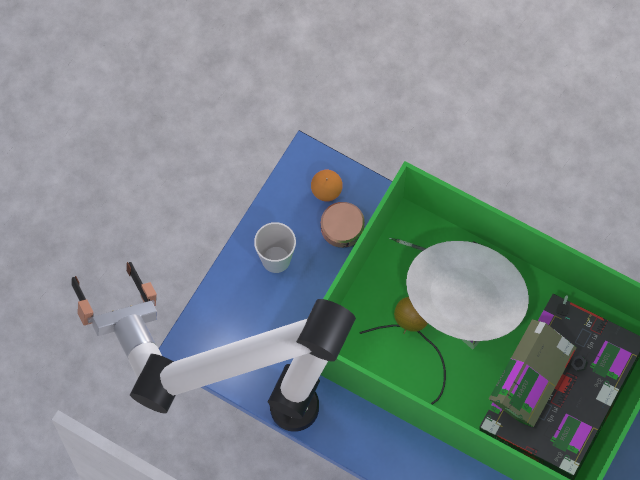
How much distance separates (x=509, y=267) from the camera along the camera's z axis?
3.96 metres

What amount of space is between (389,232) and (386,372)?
0.925 feet

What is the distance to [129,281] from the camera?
16.028 feet

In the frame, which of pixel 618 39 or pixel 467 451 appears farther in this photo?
pixel 618 39

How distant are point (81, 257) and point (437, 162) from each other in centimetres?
86.7

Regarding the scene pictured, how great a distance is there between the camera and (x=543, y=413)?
3.90 metres

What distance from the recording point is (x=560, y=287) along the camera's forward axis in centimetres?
404.7

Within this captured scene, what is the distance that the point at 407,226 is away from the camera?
13.414ft

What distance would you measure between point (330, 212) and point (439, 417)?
493 millimetres

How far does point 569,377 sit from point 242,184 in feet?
4.22

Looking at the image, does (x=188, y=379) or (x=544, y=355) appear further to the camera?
(x=544, y=355)

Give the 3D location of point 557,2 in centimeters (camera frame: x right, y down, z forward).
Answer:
(57.8, -57.8, 512.2)

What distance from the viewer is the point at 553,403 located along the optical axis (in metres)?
3.91

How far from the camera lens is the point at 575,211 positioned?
16.214ft

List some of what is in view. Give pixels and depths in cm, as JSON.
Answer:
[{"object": "cup", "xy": [275, 246], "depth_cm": 407.2}]

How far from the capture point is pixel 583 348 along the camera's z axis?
12.938ft

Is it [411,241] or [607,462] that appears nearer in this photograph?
[607,462]

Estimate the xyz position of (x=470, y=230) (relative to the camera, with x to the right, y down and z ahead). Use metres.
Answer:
(0.291, -0.018, 4.072)
